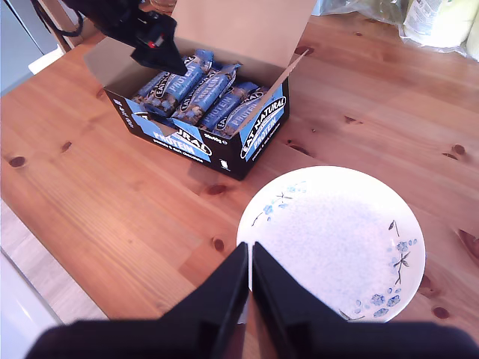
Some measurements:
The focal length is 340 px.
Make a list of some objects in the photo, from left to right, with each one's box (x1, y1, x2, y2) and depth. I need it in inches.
- open cardboard box: [85, 0, 316, 180]; 18.7 in
- blue protein bar: [172, 64, 241, 125]; 18.6 in
- blue protein bar: [199, 82, 258, 131]; 18.9 in
- blue protein bar: [213, 87, 269, 138]; 17.4 in
- white floral plate: [237, 166, 425, 322]; 15.4 in
- clear plastic bag: [399, 0, 479, 58]; 20.5 in

